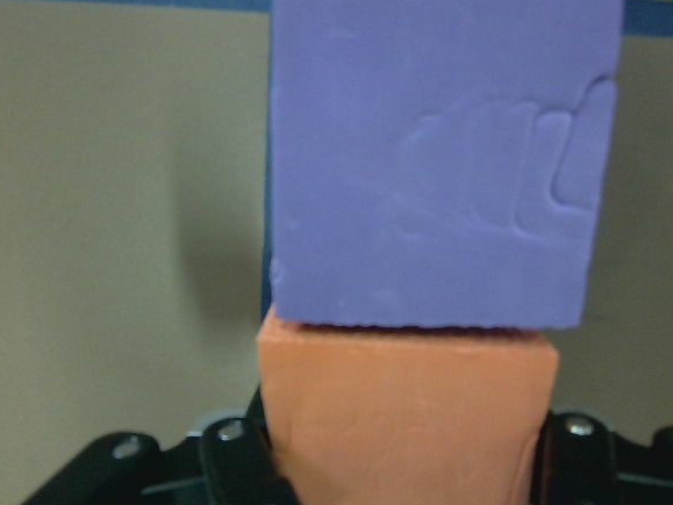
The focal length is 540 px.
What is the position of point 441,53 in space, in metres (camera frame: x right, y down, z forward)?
(0.018, -0.033, 0.091)

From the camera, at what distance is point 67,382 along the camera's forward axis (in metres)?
0.180

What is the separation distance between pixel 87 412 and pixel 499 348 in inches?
5.63

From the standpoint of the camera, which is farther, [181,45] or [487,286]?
[181,45]

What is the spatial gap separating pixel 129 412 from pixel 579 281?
0.148 metres

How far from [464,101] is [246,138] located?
82 millimetres

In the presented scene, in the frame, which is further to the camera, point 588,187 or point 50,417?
point 50,417

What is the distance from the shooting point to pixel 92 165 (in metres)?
0.163

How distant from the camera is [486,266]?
0.324 feet

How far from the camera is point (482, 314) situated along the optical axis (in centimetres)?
10.0

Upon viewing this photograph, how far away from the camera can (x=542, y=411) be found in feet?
0.344

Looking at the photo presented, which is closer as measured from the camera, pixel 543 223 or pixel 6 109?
pixel 543 223

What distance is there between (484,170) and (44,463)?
0.584 ft

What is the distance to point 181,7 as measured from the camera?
0.494ft

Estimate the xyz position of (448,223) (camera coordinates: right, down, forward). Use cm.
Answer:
(2.0, -0.5, 9.7)

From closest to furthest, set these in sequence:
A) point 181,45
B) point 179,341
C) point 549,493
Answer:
1. point 549,493
2. point 181,45
3. point 179,341

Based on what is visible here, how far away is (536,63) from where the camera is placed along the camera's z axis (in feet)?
0.297

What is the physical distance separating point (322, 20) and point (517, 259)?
5.4cm

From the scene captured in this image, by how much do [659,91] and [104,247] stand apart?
0.169 m

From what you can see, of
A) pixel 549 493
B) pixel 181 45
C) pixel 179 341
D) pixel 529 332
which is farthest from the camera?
pixel 179 341

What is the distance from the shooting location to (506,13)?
0.291ft

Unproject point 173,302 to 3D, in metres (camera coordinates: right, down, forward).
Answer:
(-0.051, 0.016, 0.172)

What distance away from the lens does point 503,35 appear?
0.090 m
